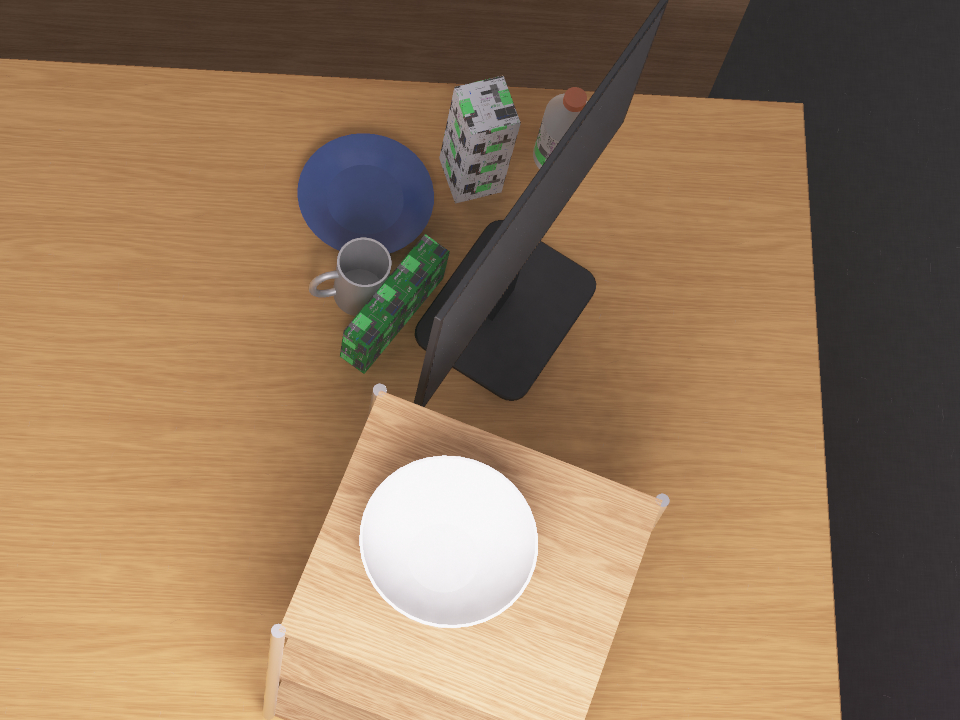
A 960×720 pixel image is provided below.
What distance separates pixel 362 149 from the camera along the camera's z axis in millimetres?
2974

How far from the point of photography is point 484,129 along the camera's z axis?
279.3 centimetres

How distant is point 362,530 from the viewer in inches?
91.01

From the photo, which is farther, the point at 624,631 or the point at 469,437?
the point at 624,631

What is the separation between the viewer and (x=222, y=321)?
287.1 cm

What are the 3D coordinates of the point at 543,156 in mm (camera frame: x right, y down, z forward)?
(85, -274, 2973)

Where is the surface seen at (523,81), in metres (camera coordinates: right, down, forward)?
(0.074, -0.472, 3.747)

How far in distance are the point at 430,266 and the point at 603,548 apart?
1.890ft

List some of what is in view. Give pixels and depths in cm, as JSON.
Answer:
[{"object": "plate", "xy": [365, 192], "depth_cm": 296.0}]

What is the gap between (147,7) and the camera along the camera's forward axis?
11.560 ft

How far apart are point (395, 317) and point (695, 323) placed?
1.373ft

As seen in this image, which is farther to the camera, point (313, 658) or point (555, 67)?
point (555, 67)

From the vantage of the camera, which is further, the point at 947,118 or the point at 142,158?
the point at 947,118

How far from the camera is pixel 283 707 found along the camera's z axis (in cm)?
267.8

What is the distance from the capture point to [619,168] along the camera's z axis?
9.916ft

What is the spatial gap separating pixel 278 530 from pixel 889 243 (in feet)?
4.62

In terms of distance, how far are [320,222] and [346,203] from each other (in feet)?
0.16

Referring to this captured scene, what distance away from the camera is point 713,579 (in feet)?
9.24
